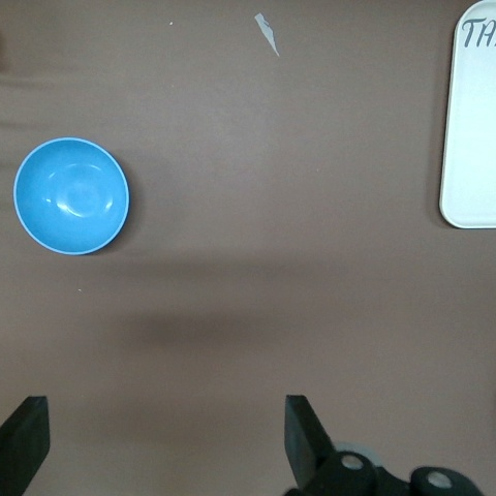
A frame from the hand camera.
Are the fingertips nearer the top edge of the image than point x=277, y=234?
no
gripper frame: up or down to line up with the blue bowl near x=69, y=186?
up
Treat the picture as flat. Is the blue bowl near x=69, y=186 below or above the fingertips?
above
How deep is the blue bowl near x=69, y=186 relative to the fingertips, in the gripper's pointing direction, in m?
0.346
